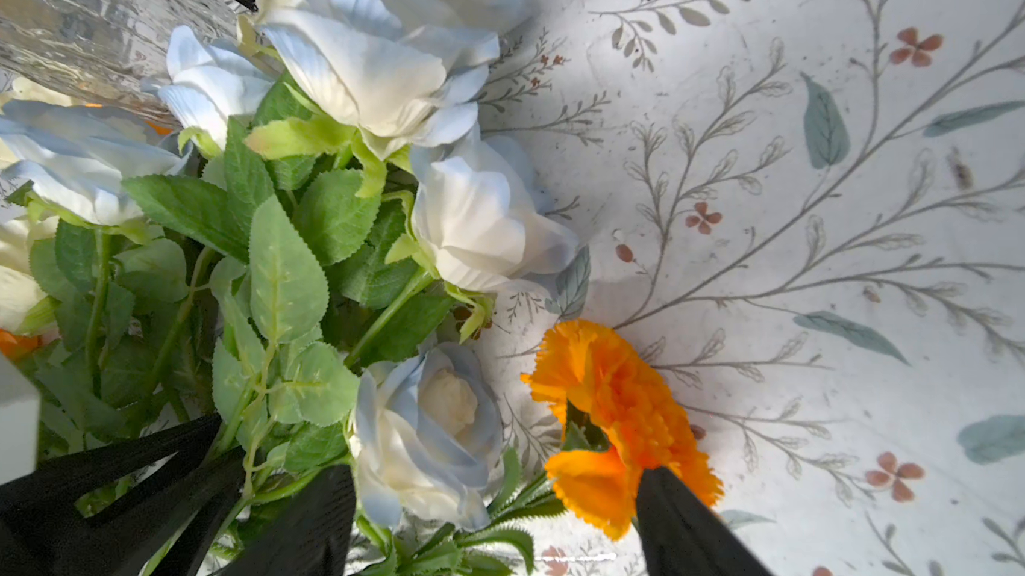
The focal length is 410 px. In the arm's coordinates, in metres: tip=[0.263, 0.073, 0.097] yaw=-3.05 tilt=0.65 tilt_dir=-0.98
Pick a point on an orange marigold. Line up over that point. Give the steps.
Orange marigold: pixel (620, 404)
Spot straight below the gripper: (560, 413)
Error right in the image ≈ 0.024 m
Error up in the image ≈ 0.010 m
Image right, in the arm's axes = (cos(yaw), sin(yaw)) = (cos(-3.05), sin(-3.05)) = (-0.996, -0.091)
Image up, in the arm's axes = (-sin(yaw), cos(yaw)) = (0.091, -0.996)
Move = error right · image right + error up · image up = 0.024 · (-0.996, -0.091) + 0.010 · (0.091, -0.996) = (-0.023, -0.012) m
Target = tip + move = (0.263, 0.073) + (-0.023, -0.012) = (0.240, 0.061) m
Distance to move = √((-0.023)² + (-0.012)²) = 0.026 m
Lined up to begin with (within 0.02 m)? 0.026 ≥ 0.02, so no
